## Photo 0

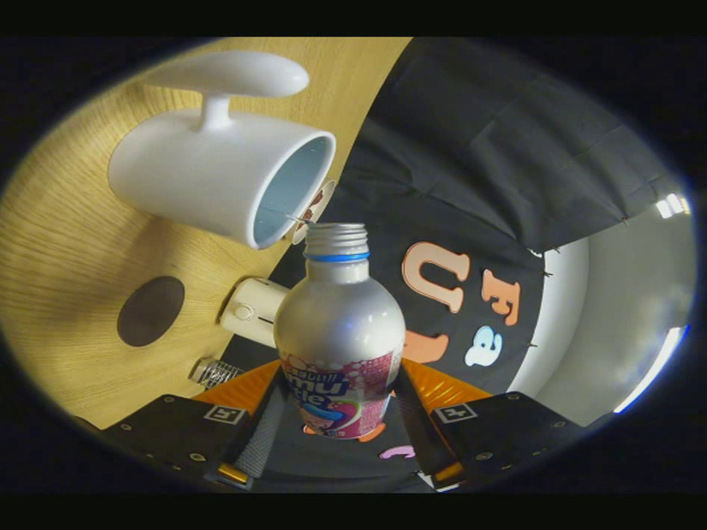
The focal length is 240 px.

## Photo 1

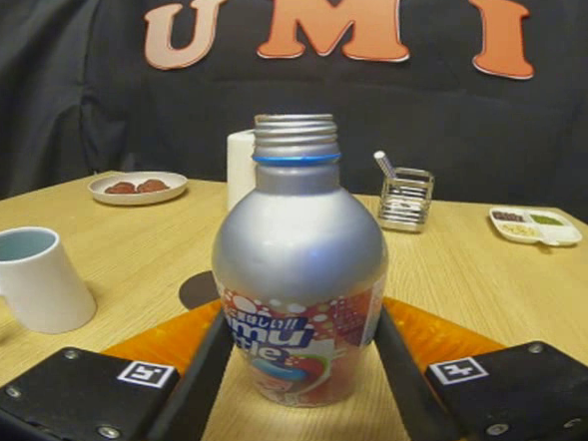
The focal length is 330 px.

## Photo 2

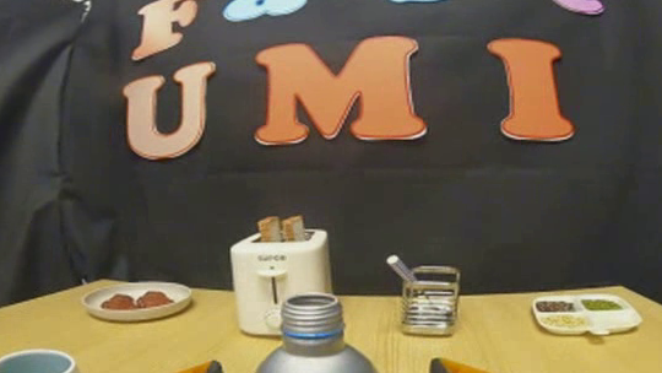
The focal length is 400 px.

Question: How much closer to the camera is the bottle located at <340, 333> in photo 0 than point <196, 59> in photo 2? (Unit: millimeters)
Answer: 940 mm.

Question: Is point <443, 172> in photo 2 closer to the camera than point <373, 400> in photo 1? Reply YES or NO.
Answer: NO.

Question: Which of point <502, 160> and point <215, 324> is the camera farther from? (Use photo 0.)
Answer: Point <502, 160>.

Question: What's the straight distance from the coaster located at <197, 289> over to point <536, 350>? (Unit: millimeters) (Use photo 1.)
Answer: 294 mm.

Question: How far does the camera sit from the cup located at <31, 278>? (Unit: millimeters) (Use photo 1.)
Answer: 174 mm.

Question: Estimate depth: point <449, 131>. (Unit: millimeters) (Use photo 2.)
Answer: 876 mm.

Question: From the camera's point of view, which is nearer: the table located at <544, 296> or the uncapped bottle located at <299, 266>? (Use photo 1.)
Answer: The uncapped bottle.

